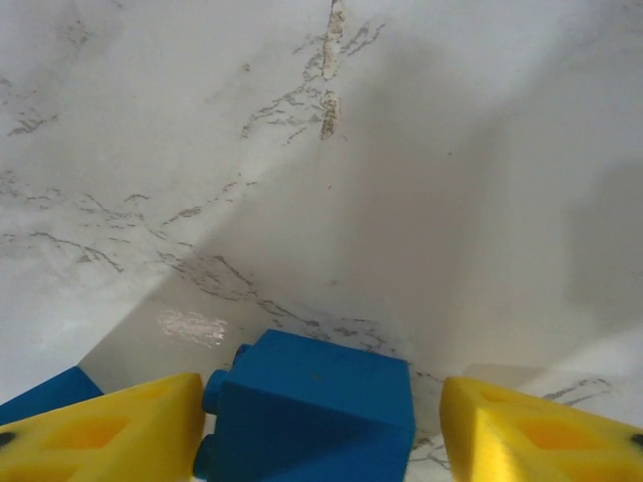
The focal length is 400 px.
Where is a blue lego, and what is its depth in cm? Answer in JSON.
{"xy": [308, 411], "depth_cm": 7.1}
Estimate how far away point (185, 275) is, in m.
0.110
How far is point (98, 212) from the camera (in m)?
0.112
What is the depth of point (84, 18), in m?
0.107
